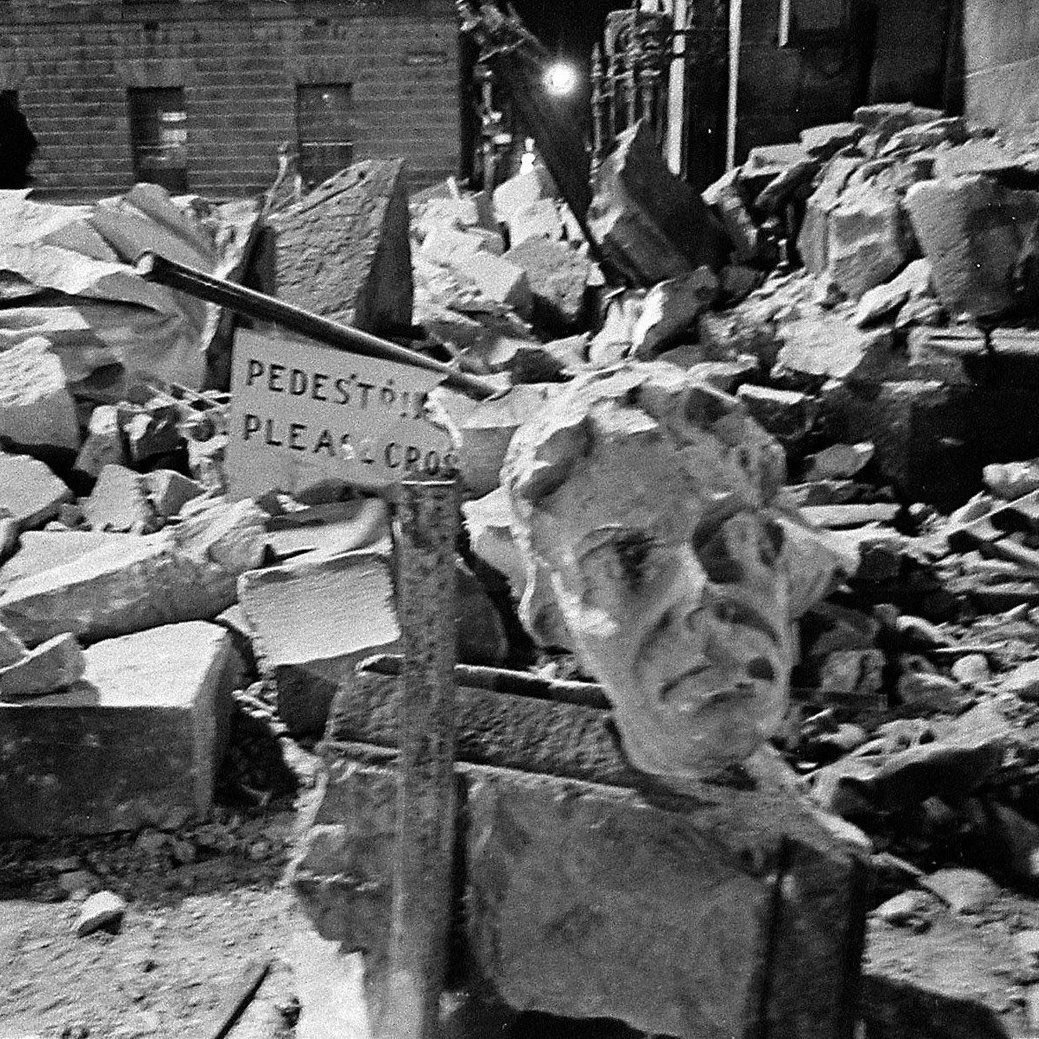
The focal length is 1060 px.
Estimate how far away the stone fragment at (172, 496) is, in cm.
420.7
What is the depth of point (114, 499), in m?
4.309
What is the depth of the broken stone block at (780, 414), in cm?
450.4
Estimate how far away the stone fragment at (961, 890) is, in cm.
244.1
